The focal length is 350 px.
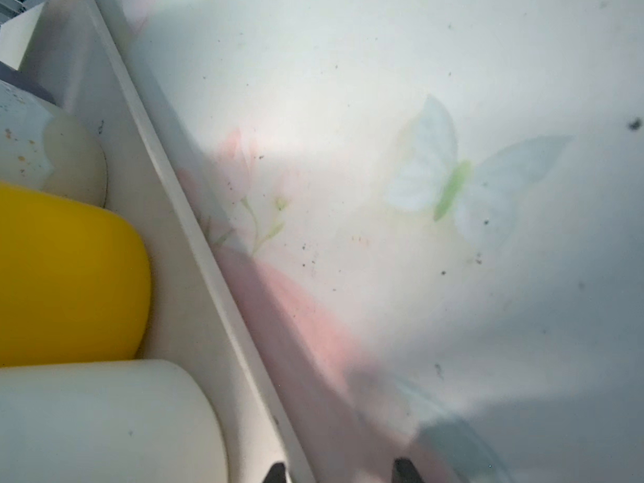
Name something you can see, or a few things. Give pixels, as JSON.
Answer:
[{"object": "red-inside cup", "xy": [43, 466]}]

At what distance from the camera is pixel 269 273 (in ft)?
0.44

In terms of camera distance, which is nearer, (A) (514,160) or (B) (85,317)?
(A) (514,160)

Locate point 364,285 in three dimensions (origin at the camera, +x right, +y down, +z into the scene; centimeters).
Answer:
(1.4, 1.3, 11.1)

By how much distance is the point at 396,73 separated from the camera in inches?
4.67

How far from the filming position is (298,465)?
0.10 m

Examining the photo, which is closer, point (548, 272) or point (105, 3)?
point (548, 272)

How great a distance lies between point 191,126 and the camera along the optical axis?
0.591 feet

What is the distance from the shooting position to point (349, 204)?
119 mm

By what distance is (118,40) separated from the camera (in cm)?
24.6

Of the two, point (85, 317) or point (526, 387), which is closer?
point (526, 387)

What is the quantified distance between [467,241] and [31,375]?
128 mm

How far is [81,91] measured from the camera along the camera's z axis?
23.2 centimetres

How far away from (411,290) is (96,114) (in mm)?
213

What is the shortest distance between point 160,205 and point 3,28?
42.6cm

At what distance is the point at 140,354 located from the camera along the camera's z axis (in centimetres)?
15.7

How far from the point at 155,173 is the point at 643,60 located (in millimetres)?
176

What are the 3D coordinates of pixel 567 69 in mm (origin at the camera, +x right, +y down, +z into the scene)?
(62, -40, 91)
